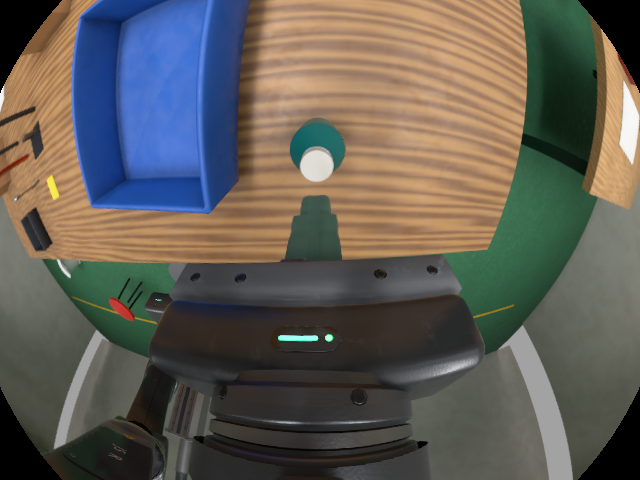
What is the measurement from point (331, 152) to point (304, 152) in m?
0.034

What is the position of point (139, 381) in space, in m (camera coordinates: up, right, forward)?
(-3.537, -4.512, 3.058)

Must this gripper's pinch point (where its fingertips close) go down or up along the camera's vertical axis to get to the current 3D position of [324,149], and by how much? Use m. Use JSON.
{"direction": "up", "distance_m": 0.058}

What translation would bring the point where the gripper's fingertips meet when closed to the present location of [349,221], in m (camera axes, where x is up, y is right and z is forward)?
(0.016, 0.068, 0.305)

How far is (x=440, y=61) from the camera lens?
0.834 ft

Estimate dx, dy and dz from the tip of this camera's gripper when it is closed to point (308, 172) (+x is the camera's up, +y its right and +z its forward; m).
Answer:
(0.035, -0.008, 0.021)

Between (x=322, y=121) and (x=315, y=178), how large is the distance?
0.389 ft

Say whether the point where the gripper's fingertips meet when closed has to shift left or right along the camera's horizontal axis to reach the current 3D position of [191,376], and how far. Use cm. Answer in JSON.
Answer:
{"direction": "left", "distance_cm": 3.5}

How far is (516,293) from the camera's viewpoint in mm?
2009

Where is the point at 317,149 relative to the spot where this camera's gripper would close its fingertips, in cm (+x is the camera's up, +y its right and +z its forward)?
(5.4, 0.0, 1.4)

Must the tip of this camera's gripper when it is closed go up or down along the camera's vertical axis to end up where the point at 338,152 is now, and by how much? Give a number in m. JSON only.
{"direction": "up", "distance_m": 0.072}

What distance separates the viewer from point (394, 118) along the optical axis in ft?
1.097

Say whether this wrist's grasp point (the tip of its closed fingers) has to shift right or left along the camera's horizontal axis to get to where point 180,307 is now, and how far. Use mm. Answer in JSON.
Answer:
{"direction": "left", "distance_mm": 46}

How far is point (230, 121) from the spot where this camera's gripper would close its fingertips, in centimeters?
26.8

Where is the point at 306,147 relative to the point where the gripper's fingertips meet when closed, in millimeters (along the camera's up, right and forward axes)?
(70, -11, 42)

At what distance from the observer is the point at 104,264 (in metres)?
1.667

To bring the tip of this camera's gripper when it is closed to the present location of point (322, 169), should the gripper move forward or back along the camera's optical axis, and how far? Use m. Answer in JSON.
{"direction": "forward", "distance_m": 0.019}

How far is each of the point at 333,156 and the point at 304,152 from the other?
39 mm

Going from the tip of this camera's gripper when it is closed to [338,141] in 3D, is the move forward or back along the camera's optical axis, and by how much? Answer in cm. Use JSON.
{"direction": "forward", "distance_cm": 5.9}

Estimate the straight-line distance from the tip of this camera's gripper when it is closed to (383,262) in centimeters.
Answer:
9.6
